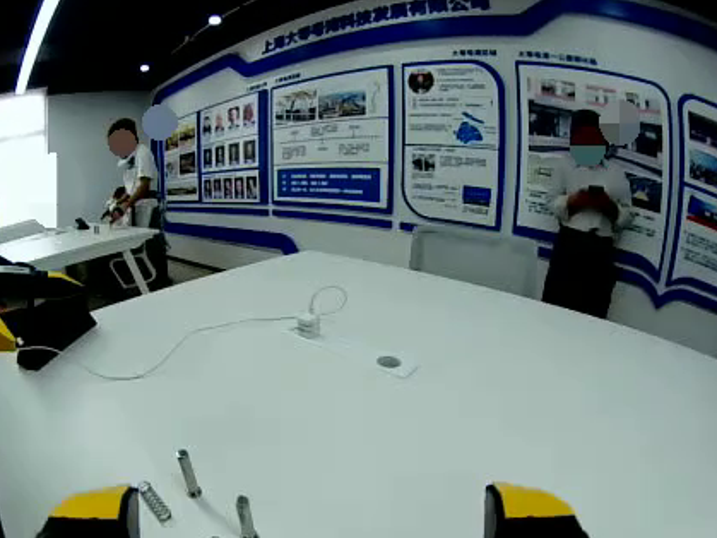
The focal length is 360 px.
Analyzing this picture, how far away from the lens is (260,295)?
88.6cm

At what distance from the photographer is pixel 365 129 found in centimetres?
244.7

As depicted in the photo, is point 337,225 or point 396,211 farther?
point 337,225

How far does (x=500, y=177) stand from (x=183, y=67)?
12.280 feet

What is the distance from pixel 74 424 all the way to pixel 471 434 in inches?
21.30

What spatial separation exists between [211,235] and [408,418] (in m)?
3.825

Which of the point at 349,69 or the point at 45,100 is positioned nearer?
the point at 349,69

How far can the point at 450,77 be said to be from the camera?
79.51 inches

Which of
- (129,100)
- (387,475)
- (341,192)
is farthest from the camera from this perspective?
(129,100)

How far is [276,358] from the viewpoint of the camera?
579 mm

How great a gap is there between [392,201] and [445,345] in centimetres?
191.3

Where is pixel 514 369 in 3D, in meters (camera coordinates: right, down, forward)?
(0.279, 0.166, 0.578)

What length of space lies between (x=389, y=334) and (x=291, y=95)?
8.683ft

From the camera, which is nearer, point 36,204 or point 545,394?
point 545,394

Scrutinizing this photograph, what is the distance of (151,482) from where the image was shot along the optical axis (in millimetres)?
286

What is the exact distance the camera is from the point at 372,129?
95.11 inches

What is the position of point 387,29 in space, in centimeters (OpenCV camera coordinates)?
(25.7, -170.2, 215.0)

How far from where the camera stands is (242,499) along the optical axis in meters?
0.231

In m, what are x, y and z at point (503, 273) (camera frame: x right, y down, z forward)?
(0.479, 0.002, 1.122)

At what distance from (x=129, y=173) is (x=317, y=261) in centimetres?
223.9

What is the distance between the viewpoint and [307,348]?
2.043 ft

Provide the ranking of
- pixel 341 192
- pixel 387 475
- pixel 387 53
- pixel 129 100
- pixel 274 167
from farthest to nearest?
pixel 129 100
pixel 274 167
pixel 341 192
pixel 387 53
pixel 387 475

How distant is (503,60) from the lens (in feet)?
5.919
